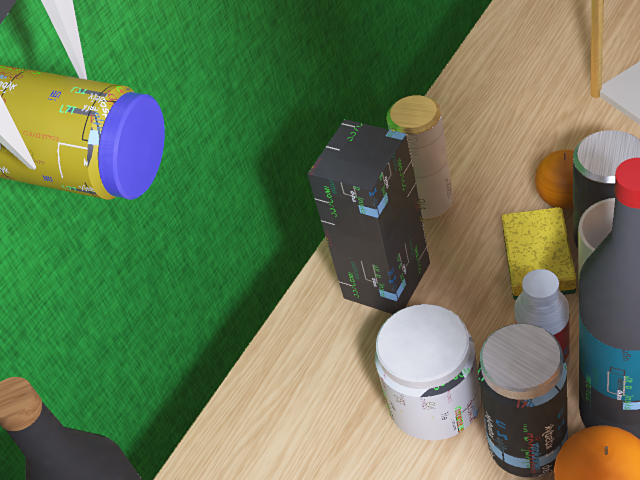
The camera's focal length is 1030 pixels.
From the box near column 371, row 215 to the sponge near column 538, row 247 it is 19.7 centimeters.
Of the two, the spot at pixel column 67, row 444 and the can near column 425, row 151, the farther is the can near column 425, row 151.
Seen from the camera, the spot at pixel column 55, row 445 lies at a depth of 68.1 centimeters.
Seen from the camera, the box near column 371, row 215 lies at a depth of 89.3 centimeters.
The range from the camera to the jar near column 524, row 398 is 77.3 centimeters.
The camera is separated from the sponge near column 538, row 247 by 99.4 centimeters.
The spot at pixel column 270, row 4 is farther from the camera than the spot at pixel column 16, row 149 by 60.0 centimeters.
The distance from the spot at pixel column 270, row 4 to the can near column 425, row 151 is 39.6 centimeters.
